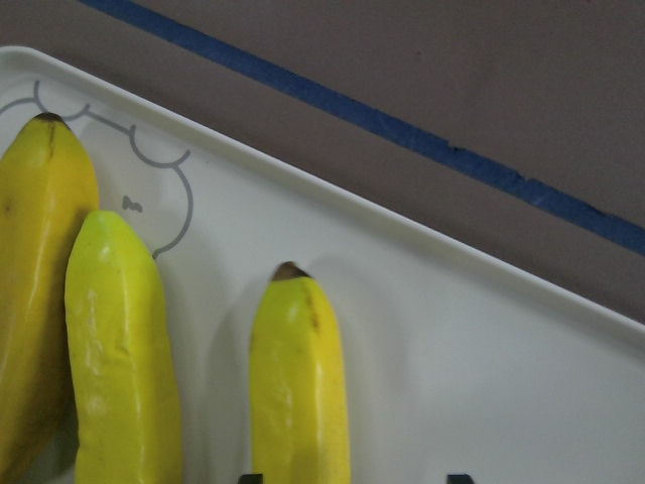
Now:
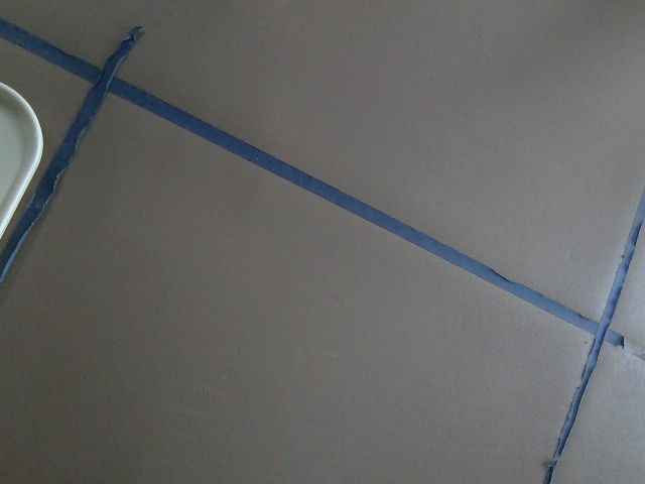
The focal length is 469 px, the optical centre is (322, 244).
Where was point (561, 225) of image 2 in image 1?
out of view
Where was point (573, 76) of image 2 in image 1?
out of view
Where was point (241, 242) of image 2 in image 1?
out of view
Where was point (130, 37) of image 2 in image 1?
out of view
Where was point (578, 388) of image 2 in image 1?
out of view
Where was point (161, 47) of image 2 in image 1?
out of view
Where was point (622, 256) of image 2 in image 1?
out of view
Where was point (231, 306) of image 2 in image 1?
out of view
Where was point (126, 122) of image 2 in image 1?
out of view
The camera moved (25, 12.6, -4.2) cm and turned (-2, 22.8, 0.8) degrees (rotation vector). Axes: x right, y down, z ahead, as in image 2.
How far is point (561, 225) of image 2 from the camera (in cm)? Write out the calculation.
Same point in image 1: out of view, so can't triangulate
Depth ≈ 36.3 cm
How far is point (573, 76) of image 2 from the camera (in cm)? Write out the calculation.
Same point in image 1: out of view, so can't triangulate
Depth ≈ 36.9 cm
